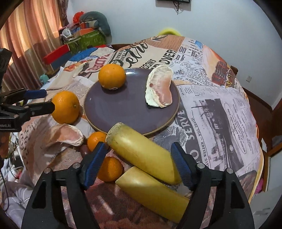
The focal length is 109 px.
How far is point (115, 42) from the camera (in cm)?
140.0
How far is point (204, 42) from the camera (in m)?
0.898
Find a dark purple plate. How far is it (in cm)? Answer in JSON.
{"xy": [127, 116], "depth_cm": 19.5}
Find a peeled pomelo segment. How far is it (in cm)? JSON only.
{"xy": [66, 135], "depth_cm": 14.5}
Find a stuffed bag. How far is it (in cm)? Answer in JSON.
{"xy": [84, 39], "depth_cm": 105.1}
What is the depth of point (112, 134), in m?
0.124
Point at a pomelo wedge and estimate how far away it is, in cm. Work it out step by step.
Location: (160, 91)
Edge pixels: (145, 85), (170, 86)
Size in the image = √((170 - 145)² + (86 - 85)²) = 25 px
Real size ≈ 4.9 cm
Depth = focal length · real size / size in the image = 109 · 4.9 / 25 = 21.4 cm
